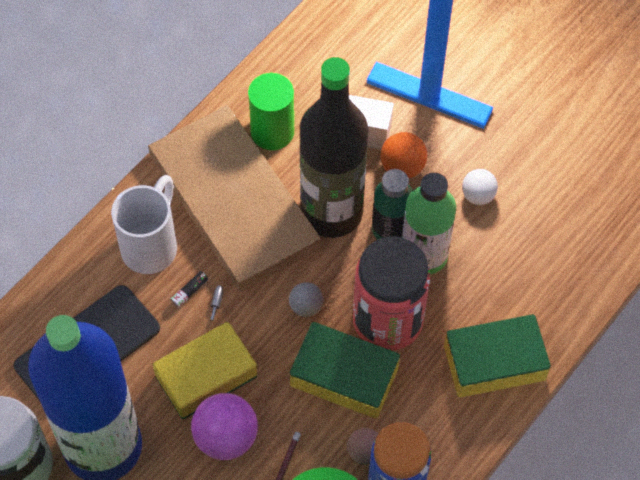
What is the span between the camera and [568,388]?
2.44m

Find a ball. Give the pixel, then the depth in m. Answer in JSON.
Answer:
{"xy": [224, 426], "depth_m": 1.618}

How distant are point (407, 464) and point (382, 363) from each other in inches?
6.74

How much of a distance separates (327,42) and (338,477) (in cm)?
60.1

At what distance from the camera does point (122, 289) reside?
1.76m

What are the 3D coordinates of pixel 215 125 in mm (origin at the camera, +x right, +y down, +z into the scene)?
(-128, -140, 1848)

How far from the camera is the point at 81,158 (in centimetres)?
264.0

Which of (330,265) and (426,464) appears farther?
(330,265)

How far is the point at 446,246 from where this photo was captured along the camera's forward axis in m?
1.74

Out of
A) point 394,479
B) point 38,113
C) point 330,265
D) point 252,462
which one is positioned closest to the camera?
point 394,479

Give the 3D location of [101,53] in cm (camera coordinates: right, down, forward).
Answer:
(-39.7, -33.9, 274.4)

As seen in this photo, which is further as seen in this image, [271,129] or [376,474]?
[271,129]

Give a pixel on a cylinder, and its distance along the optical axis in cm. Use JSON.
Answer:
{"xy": [271, 111], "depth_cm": 178.3}

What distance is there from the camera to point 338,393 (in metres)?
1.68

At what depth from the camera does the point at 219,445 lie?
63.85 inches

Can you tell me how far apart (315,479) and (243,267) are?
27.9 cm

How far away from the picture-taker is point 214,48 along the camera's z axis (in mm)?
2750

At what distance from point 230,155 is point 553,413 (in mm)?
855

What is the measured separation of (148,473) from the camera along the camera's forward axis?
166.7 cm
